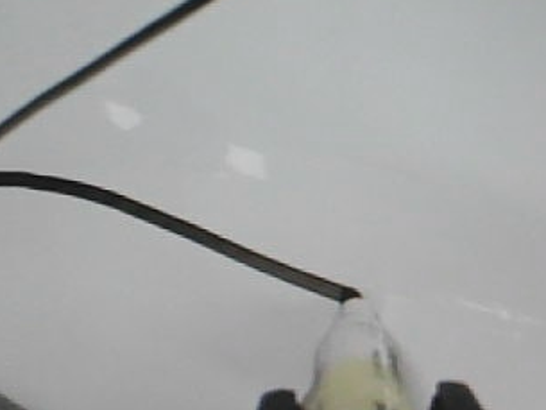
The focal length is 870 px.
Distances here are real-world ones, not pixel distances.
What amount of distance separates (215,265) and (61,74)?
57 millimetres

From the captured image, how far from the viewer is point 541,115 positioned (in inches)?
6.34

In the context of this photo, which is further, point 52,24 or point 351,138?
point 52,24

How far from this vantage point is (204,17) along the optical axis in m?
0.190

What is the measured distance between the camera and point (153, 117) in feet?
0.633

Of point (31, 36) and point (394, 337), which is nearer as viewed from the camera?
point (394, 337)

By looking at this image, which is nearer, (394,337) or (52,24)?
(394,337)

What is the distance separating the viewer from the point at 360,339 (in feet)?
0.521

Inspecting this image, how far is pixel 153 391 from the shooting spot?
0.191 meters

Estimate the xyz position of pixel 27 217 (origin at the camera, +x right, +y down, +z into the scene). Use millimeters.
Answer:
(-54, 3, 204)

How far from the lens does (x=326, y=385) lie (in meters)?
0.111

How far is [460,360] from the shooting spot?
0.528ft

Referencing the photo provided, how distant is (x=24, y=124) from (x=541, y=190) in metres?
0.116

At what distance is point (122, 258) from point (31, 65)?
0.163 feet

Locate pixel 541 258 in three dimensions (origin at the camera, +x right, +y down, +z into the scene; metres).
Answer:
(0.050, 0.010, 0.158)

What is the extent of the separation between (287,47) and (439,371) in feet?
0.237

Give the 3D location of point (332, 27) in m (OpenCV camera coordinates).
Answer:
(0.012, -0.036, 0.178)

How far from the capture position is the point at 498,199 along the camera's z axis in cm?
16.3

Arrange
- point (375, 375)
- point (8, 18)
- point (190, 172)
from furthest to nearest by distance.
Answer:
point (8, 18) > point (190, 172) > point (375, 375)

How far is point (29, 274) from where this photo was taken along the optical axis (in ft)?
0.672

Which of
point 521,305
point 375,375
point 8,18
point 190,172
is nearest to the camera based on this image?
point 375,375

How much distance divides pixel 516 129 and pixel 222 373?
0.077 meters
